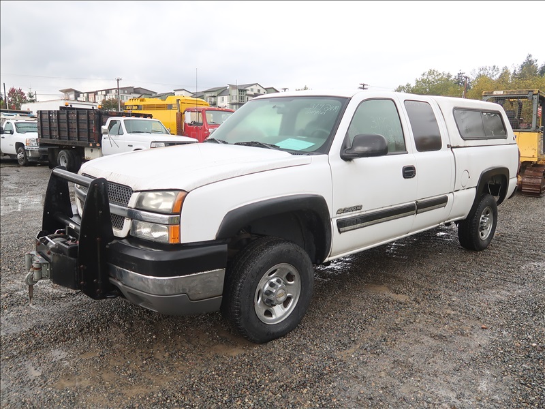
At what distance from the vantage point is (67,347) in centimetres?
318

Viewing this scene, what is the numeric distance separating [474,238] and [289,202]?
3416mm

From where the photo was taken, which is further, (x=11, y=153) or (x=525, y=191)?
(x=11, y=153)

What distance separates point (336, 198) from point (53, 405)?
7.79ft

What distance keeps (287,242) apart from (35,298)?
255 centimetres

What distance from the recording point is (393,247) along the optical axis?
5.91m

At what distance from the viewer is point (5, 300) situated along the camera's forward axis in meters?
4.01

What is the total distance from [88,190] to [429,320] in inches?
113

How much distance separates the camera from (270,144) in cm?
375

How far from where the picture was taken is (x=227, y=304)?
117 inches

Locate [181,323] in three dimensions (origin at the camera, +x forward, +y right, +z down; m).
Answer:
(3.59, -0.76, 0.99)

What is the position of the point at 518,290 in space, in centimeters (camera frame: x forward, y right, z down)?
(435, 248, 86)

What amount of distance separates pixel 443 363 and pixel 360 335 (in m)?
0.64

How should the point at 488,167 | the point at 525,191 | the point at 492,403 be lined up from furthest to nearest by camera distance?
the point at 525,191 → the point at 488,167 → the point at 492,403

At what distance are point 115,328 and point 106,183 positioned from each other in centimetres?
132

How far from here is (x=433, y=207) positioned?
4551 millimetres

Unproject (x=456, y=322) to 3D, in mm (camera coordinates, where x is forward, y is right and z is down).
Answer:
(3637, 1549, 992)

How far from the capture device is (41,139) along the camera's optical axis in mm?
16344

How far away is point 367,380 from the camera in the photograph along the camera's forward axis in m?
2.79

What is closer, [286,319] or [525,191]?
[286,319]

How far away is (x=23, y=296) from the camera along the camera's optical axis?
13.4ft

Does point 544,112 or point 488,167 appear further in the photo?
point 544,112

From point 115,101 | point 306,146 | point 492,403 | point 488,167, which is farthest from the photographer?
point 115,101
